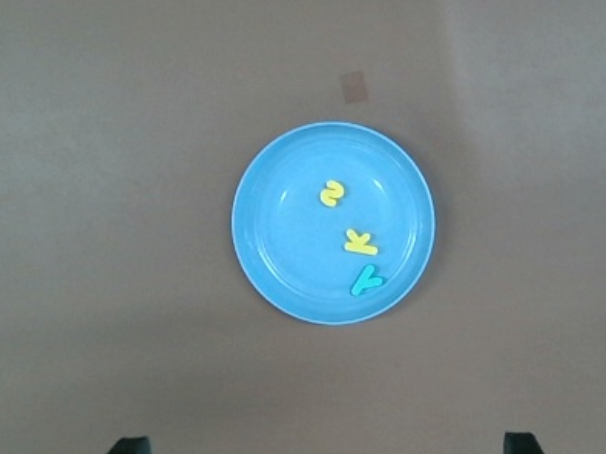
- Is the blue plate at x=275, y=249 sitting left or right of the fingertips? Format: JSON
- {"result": "left"}
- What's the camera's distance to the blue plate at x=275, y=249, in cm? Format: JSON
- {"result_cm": 59.7}
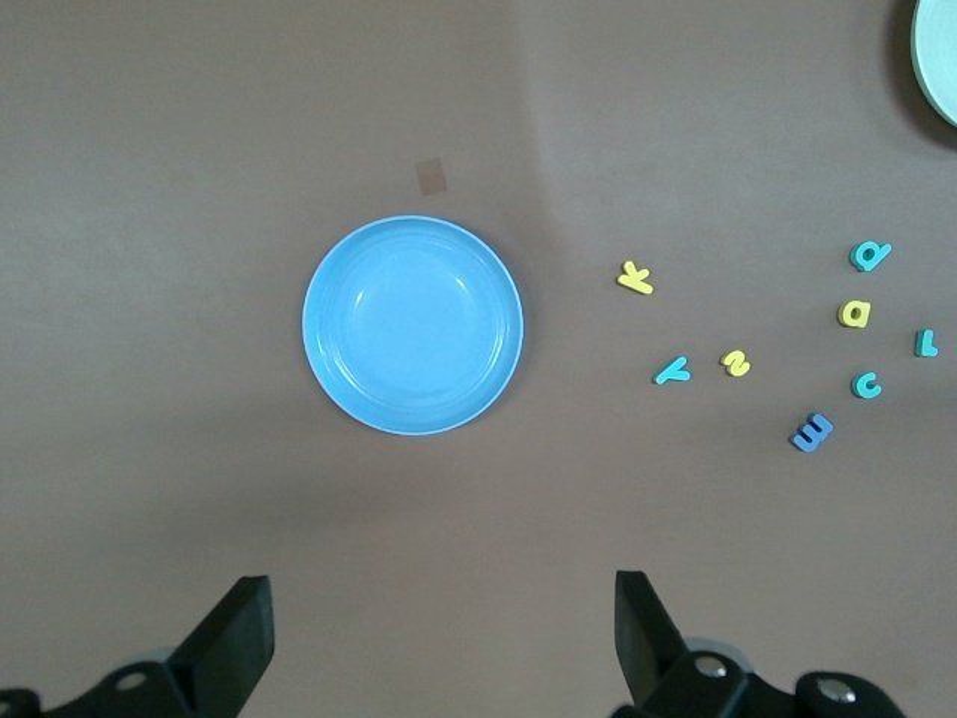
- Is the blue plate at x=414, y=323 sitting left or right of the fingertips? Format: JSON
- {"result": "left"}
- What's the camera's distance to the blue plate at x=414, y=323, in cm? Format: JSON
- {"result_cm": 53.6}
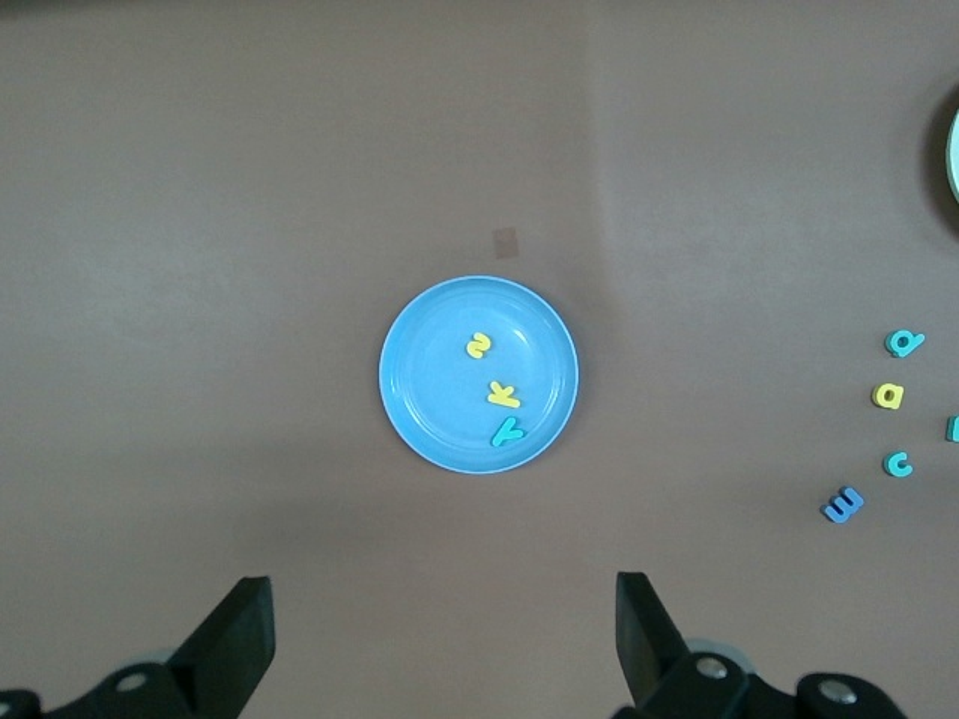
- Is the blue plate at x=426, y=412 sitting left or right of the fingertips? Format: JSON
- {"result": "left"}
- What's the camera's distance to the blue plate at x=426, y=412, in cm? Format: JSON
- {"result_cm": 59.8}
